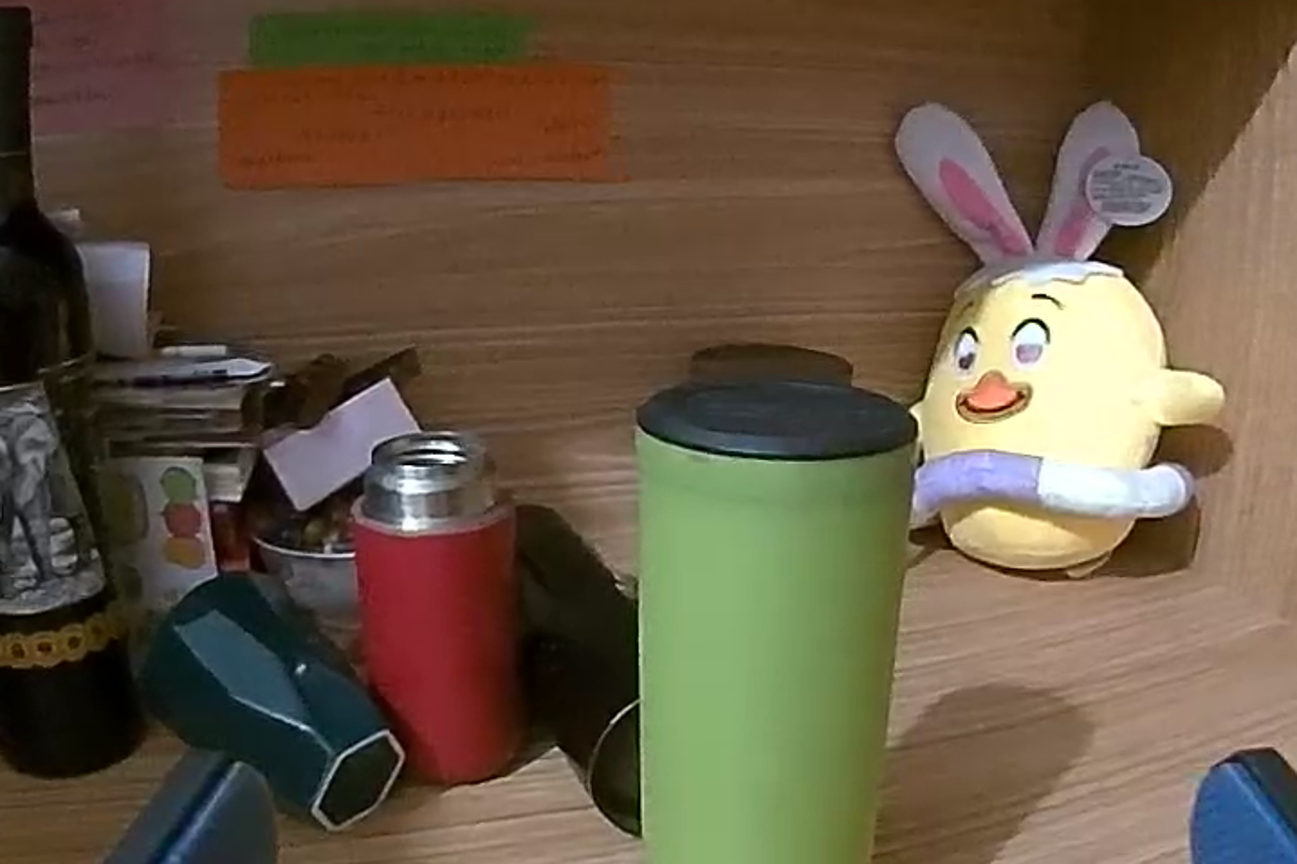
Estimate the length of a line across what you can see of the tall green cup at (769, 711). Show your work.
Physical span ≈ 5.9 cm
Endpoints: (641, 711), (888, 711)
Span in the image = 888 − 641 = 247 px
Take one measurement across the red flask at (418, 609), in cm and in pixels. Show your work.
Physical span ≈ 5.8 cm
Endpoints: (360, 613), (517, 604)
Span in the image = √((517 − 360)² + (613 − 604)²) = 157 px
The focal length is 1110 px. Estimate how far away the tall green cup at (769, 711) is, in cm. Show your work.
Distance = focal length × physical span ÷ span in the image = 1110 × 5.9 ÷ 247 = 26.5 cm
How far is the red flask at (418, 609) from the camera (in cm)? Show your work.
Distance = focal length × physical span ÷ span in the image = 1110 × 5.8 ÷ 157 = 41.0 cm
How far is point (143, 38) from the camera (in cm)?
47.6
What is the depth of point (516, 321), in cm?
59.8
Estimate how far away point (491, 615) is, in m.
0.39
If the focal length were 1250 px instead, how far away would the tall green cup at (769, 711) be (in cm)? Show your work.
Distance = focal length × physical span ÷ span in the image = 1250 × 5.9 ÷ 247 = 29.9 cm
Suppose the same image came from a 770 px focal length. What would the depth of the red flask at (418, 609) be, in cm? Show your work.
Distance = focal length × physical span ÷ span in the image = 770 × 5.8 ÷ 157 = 28.4 cm
